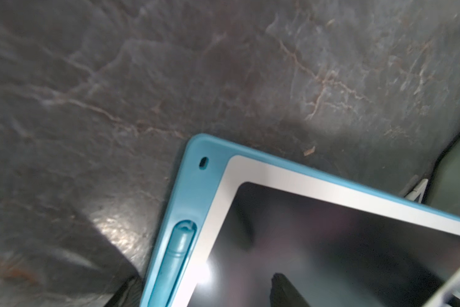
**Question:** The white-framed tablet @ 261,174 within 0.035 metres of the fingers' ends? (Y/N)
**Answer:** N

